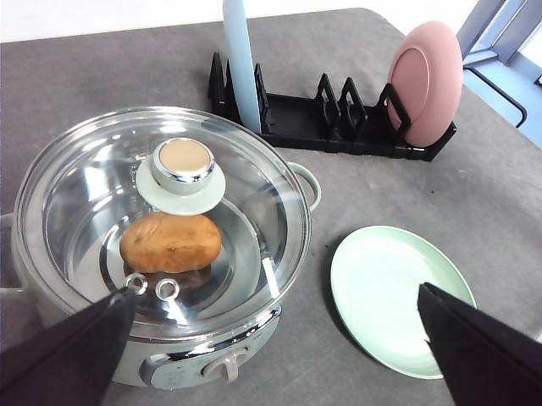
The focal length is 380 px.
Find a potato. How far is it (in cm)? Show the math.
Position in the image: (163, 241)
Edge pixels: (120, 242), (220, 242)
Size in the image = 220 − 120 = 100 px
True size ≈ 9.2 cm
Distance from the camera = focal length × true size ÷ size in the image = 380 × 9.2 ÷ 100 = 35.0 cm
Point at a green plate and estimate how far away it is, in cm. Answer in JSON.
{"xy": [381, 266], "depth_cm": 53.3}
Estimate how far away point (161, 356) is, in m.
0.278
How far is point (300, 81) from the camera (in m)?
0.760
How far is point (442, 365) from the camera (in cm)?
9.2
